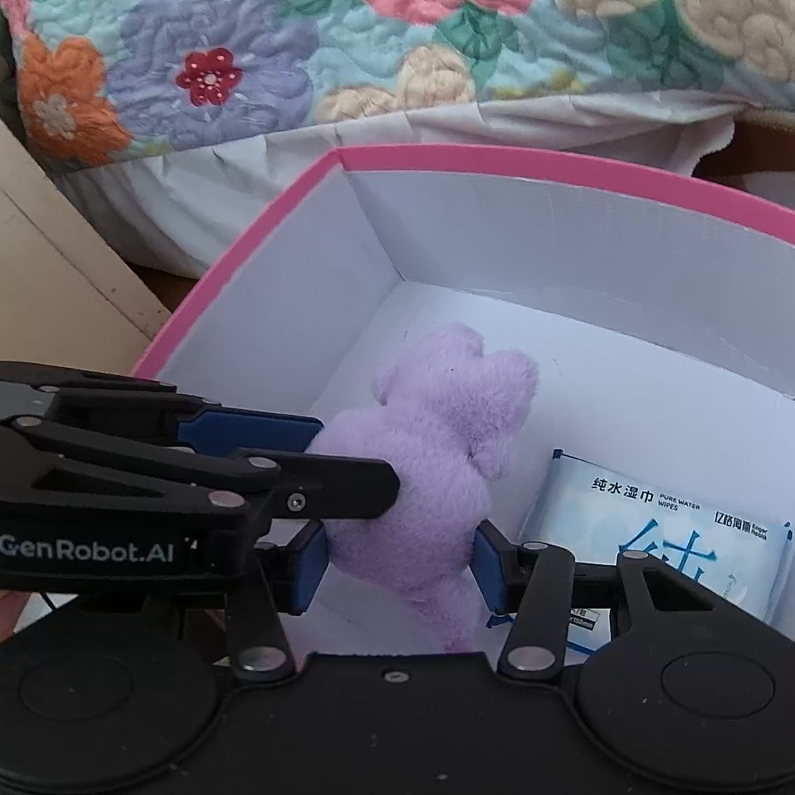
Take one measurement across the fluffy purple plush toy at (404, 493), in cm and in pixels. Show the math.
Real size ≈ 8.8 cm
Opposite edges: (383, 586), (442, 330)
Apparent size = √((442 − 383)² + (586 − 330)²) = 263 px
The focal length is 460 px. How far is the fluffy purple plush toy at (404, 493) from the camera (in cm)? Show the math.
Depth = focal length × real size / apparent size = 460 × 8.8 / 263 = 15.4 cm
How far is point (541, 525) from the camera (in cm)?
18.0
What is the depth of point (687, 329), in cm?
18.8
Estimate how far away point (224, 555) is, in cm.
8.0
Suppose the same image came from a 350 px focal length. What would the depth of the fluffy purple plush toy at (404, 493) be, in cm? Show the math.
Depth = focal length × real size / apparent size = 350 × 8.8 / 263 = 11.7 cm
